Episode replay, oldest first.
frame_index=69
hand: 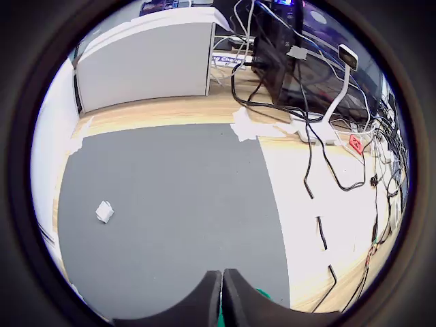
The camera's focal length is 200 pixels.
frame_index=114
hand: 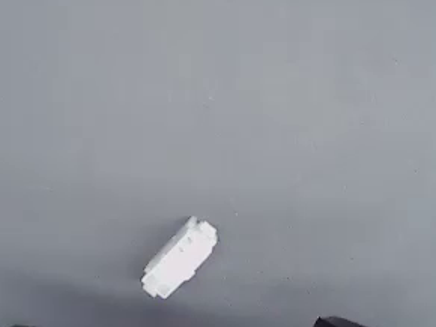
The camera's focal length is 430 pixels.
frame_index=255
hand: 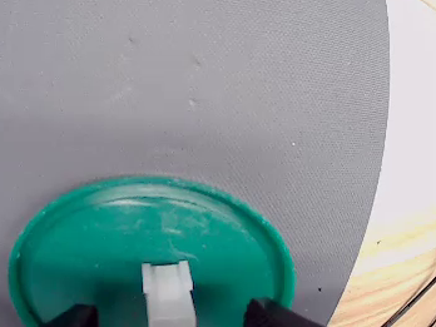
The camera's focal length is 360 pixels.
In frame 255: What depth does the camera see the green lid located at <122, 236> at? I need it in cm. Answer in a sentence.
I'd say 8.7 cm.
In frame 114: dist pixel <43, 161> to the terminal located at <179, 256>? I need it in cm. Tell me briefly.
Straight line: 6.6 cm.
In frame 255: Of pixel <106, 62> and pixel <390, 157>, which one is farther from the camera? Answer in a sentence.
That's pixel <390, 157>.
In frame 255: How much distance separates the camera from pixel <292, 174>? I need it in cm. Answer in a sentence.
It's roughly 9.6 cm from the lens.
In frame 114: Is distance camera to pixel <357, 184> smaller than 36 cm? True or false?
true
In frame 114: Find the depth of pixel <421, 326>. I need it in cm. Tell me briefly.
Somewhere near 15.2 cm.
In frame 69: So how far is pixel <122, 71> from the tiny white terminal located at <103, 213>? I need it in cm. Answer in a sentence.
The distance is about 27.8 cm.
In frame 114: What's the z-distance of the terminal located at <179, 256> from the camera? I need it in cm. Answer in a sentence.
It's roughly 12.9 cm from the lens.
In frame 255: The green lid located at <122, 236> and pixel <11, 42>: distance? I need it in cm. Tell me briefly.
5.9 cm
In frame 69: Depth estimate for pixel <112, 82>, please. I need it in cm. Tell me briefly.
Roughly 29.9 cm.
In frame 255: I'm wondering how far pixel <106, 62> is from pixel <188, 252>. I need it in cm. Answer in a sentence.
My estimate is 5.3 cm.
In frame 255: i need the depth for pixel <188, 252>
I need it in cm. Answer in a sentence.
The camera is 9.1 cm from pixel <188, 252>.
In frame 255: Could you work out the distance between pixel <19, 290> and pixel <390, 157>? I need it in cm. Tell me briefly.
Roughly 12.6 cm in a straight line.
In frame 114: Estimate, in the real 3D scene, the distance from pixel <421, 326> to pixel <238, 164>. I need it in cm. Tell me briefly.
Around 12.7 cm, point to point.
